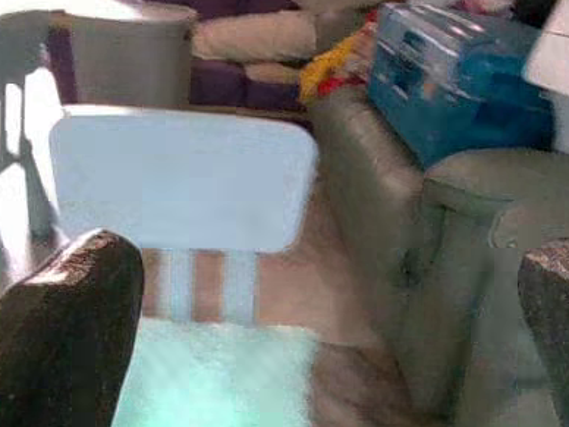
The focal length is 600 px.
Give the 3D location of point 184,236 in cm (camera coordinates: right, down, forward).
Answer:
(-12.5, 2.9, 74.7)

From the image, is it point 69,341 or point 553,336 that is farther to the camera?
point 553,336

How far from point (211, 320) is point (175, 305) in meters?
0.052

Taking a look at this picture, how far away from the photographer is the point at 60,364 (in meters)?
0.068

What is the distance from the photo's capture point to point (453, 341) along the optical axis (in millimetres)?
887

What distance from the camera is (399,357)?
109.5cm

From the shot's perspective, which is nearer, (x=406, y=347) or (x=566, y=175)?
(x=566, y=175)

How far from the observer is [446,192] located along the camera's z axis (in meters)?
0.874

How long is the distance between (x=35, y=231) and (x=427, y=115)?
1000 millimetres

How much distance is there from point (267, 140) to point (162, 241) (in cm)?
18.2

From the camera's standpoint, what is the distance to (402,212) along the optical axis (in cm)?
99.8

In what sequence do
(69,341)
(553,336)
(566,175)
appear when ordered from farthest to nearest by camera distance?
(566,175) → (553,336) → (69,341)

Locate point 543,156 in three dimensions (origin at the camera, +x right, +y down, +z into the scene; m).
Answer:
(0.383, -0.084, 0.879)

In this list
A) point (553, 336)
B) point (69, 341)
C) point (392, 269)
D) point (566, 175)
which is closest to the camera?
point (69, 341)

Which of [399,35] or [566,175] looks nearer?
[566,175]

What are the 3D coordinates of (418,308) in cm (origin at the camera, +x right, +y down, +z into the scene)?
(22.8, 16.2, 101.1)

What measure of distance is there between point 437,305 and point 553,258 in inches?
34.09

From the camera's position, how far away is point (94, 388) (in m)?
0.079

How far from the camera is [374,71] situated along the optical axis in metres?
1.365

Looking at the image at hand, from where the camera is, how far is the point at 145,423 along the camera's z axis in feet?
2.040

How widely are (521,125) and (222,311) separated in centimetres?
55.0

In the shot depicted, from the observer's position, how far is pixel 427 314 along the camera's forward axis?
0.965m

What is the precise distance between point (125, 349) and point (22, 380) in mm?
33
